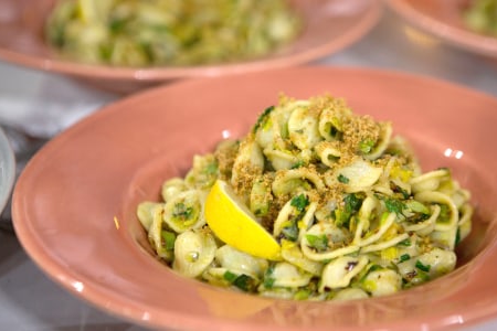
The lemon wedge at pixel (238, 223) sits 50.9 cm from the camera.
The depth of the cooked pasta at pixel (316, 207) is 51.8 cm.
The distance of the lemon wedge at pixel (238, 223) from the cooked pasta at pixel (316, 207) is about 3.9 cm.
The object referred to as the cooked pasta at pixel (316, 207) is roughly 16.7 cm long.
